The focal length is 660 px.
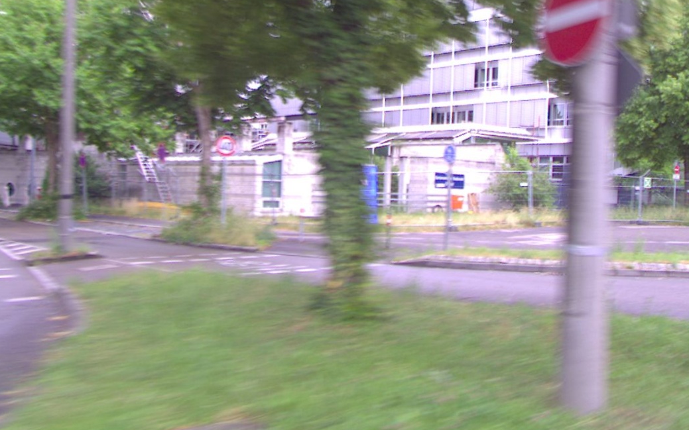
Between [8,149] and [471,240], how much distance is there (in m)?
39.2

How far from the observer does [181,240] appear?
1960 centimetres

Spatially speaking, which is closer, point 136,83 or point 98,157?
point 136,83

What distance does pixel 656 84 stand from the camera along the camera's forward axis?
32552mm

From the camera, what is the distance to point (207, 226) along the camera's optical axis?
63.4ft

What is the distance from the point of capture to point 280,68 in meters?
8.77

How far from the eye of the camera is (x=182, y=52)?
7974 mm

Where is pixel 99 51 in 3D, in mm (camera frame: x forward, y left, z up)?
(18325, 6762, 4365)

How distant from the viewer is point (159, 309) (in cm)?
701

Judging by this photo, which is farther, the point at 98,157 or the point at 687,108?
the point at 98,157

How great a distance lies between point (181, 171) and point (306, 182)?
25.2 feet

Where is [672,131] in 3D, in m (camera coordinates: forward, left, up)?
(32.06, -16.21, 3.98)

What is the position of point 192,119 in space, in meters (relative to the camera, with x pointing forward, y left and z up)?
(20.79, 4.76, 2.90)

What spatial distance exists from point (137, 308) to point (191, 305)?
61 cm

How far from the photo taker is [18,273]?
1269cm

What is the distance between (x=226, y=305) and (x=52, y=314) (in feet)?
9.30

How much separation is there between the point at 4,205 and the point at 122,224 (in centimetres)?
1697

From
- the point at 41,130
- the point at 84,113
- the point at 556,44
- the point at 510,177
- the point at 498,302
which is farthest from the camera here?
the point at 510,177

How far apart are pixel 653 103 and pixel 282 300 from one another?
2953 cm

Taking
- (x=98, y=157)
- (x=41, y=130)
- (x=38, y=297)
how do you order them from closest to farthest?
(x=38, y=297) < (x=41, y=130) < (x=98, y=157)

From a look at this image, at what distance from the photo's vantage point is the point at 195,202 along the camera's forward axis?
21.1 m

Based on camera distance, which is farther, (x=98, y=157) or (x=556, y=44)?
(x=98, y=157)

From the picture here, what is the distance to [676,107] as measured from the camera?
102 feet
